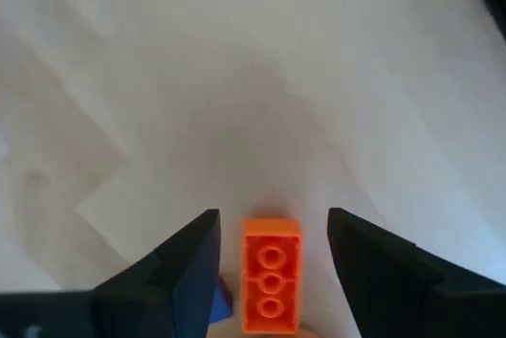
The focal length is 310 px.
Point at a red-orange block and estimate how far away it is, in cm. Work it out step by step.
Location: (271, 278)
Endpoints: (243, 276), (299, 276)
Size in the image = 299 - 243 = 56 px
Physical size ≈ 2.7 cm
Distance = focal length · physical size / size in the image = 310 · 2.7 / 56 = 14.9 cm
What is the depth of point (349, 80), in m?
0.146
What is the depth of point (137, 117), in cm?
15.6
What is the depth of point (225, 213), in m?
0.165
